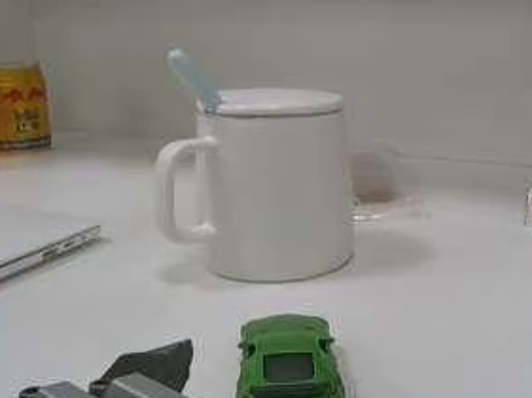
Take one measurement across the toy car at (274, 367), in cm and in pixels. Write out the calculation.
Real span ~ 3.6 cm
Edge pixels: (241, 367), (336, 367)
Span in pixels = 336 - 241 = 95 px
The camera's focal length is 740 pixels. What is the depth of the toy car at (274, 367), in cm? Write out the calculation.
Distance from the camera = focal length * real span / span in pixels = 740 * 3.6 / 95 = 28.0 cm
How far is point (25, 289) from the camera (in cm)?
40.0
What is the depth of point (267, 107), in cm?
38.7
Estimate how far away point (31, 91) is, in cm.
74.2
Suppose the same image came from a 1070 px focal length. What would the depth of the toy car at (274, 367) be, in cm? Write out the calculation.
Distance from the camera = focal length * real span / span in pixels = 1070 * 3.6 / 95 = 40.5 cm
